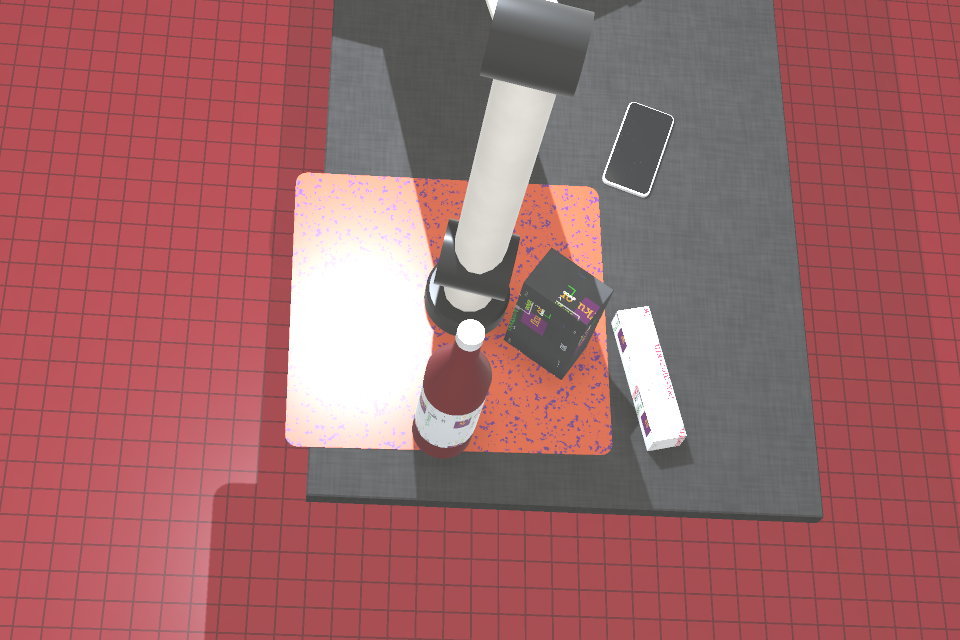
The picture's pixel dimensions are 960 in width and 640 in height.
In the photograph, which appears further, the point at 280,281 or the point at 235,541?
the point at 280,281

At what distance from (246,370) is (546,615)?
0.73 metres

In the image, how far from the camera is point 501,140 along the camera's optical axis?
1.48 meters

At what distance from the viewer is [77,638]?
256.2 cm

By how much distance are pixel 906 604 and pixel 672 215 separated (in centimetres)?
117.2

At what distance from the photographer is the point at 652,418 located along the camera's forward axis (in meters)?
1.83

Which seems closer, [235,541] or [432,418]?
[432,418]

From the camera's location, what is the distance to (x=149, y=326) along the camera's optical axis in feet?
9.25

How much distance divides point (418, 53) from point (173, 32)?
1.21m

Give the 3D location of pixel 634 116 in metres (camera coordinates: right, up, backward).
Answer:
(0.217, 0.286, -2.053)

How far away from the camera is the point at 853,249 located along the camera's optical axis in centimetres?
309.4

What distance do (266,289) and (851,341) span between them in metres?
1.19

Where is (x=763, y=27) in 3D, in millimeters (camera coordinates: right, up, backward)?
(418, 431, -2157)

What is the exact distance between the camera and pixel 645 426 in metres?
1.85

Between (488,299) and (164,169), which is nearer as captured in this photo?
(488,299)

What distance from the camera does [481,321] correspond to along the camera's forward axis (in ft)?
6.10

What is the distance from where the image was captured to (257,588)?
2.64m

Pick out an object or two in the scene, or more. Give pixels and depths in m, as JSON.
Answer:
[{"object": "bottle", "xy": [452, 393], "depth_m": 1.636}]
